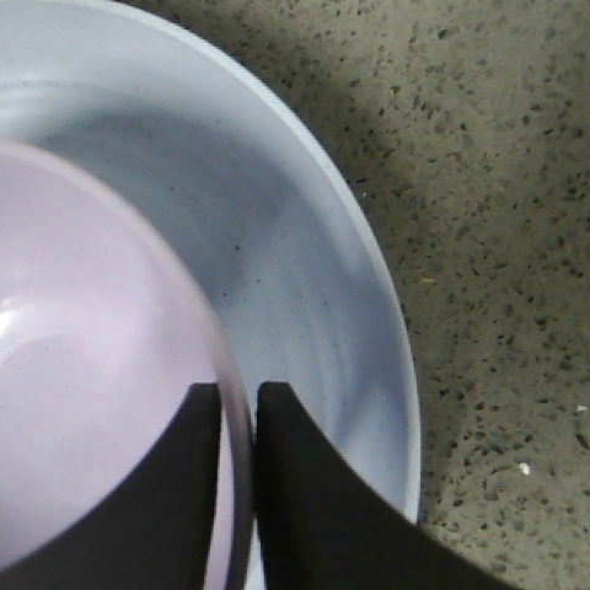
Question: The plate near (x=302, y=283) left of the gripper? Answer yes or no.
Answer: No.

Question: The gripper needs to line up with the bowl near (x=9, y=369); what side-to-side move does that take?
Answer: Left 0.065 m.

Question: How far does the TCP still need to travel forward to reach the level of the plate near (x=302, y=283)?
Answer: Roughly 0.036 m.

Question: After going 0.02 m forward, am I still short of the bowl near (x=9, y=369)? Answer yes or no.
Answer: Yes.

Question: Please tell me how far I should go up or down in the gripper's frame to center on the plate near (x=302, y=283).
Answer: Up 0.016 m.

